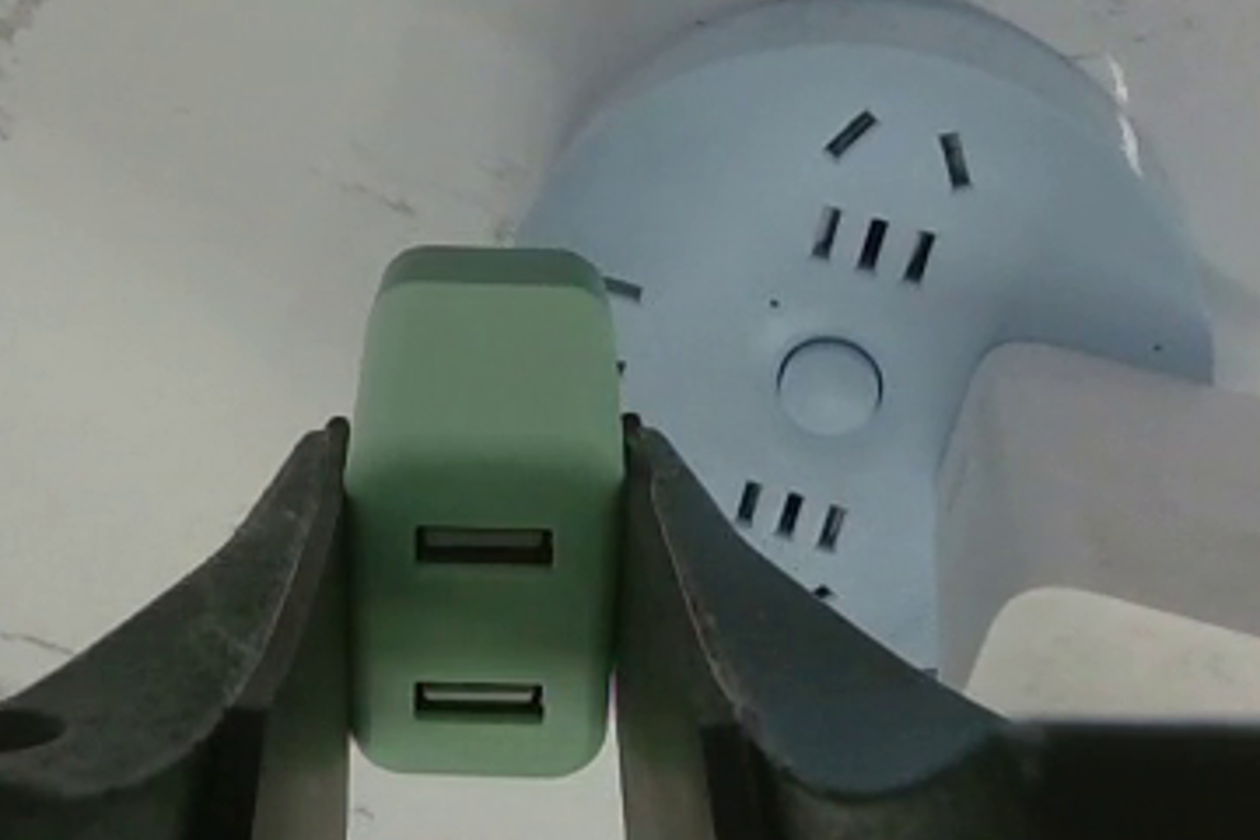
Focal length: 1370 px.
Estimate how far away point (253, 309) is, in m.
0.26
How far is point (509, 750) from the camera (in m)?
0.13
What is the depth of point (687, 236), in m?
0.19
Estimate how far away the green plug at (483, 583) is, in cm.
14.6
